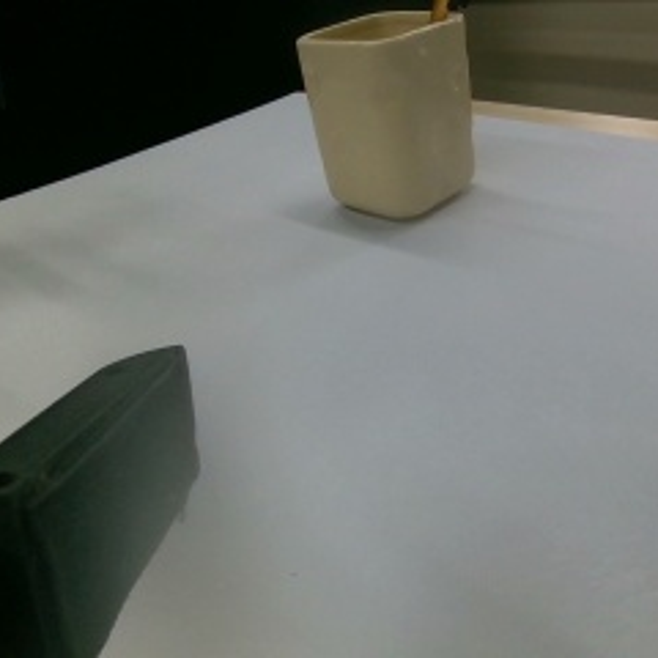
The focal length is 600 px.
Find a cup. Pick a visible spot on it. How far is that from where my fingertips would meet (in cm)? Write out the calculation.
Where the fingertips would meet: at (468, 362), depth ≈ 11.2 cm
Cup: at (385, 61), depth ≈ 32.3 cm
Ahead = object depth - fingertip depth = 32.3 - 11.2 = 21.1 cm
Right of the fingertips ≈ -2.8 cm
Down from the fingertips ≈ -15.1 cm
Total distance = √(ahead² + right² + down²) = √(21.1² + (-2.8)² + (-15.1)²) = 26.1 cm
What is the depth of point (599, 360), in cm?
25.3
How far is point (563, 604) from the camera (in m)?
0.170
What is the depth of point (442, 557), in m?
0.188
